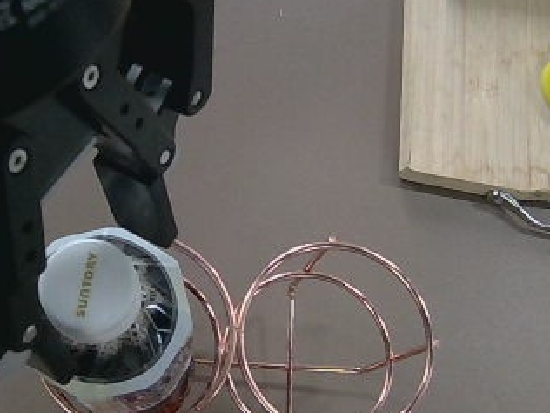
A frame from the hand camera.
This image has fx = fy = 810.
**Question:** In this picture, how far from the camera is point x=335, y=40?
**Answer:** 574 mm.

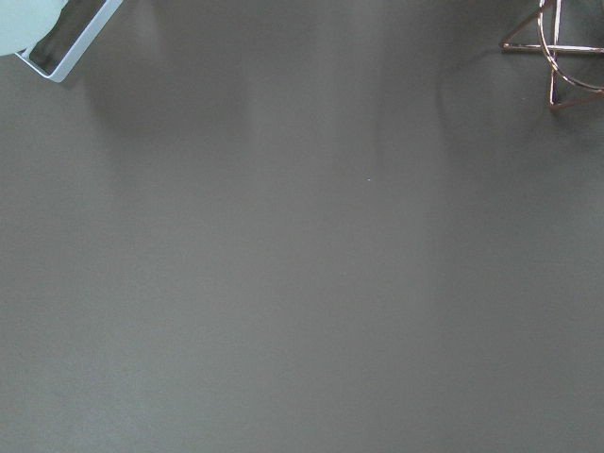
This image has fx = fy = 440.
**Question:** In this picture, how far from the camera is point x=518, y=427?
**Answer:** 354 mm.

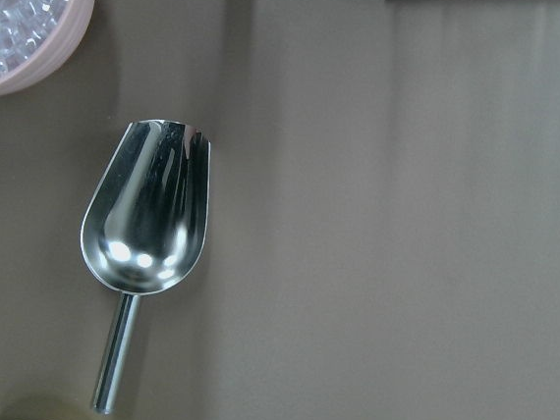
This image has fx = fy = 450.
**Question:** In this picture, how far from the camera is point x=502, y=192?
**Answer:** 402 mm.

